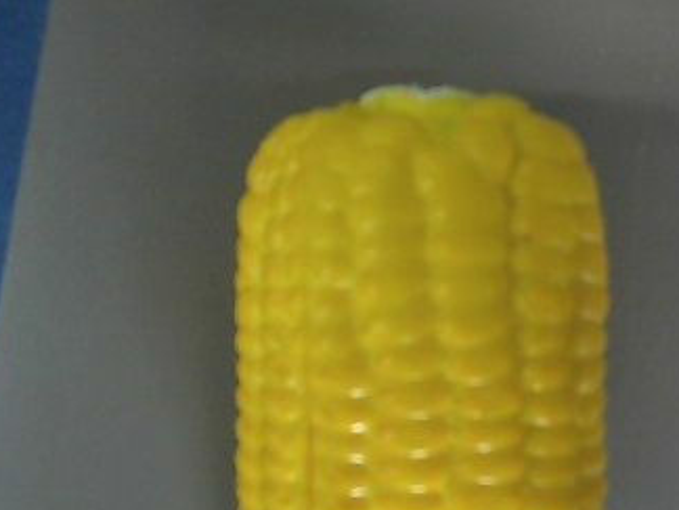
Estimate the distance that separates the surface at (633, 171) and the surface at (158, 273). Round it. Just about 8 cm.
Please tell me the depth of the surface at (633, 171) as seen from the camera. Round it. 16 cm from the camera.
Nearer to camera: the surface at (403, 236), or the surface at (22, 36)? I'd say the surface at (403, 236).
camera to the surface at (114, 347) distance pls
Round it. About 16 cm from the camera.
Checking: how far is the surface at (22, 36) from the surface at (221, 150)? Round it. Around 4 cm, point to point.
